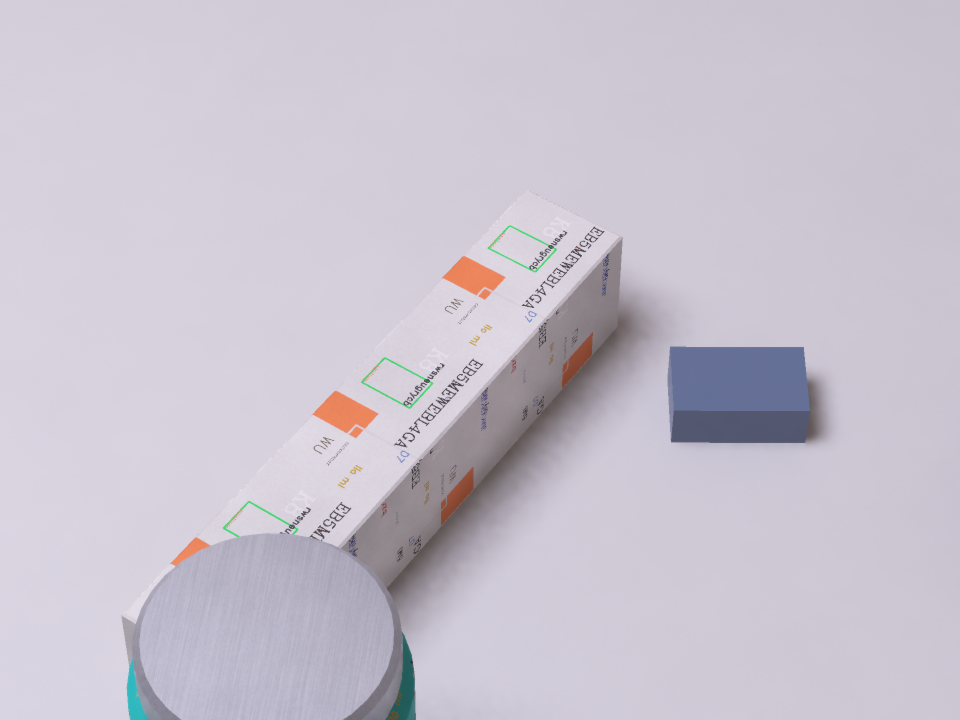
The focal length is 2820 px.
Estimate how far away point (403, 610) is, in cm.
84.7
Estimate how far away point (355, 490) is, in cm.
82.1
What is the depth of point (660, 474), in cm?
88.2
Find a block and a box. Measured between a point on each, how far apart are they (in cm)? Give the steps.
Block: at (738, 395), depth ≈ 88.2 cm
Box: at (436, 396), depth ≈ 84.4 cm
Offset in the image plane ≈ 9.4 cm
Depth offset = 88.2 − 84.4 = 3.8 cm
Straight-line distance = √(offset in the image plane² + depth offset²) = √(9.4² + 3.8²) = 10.1 cm
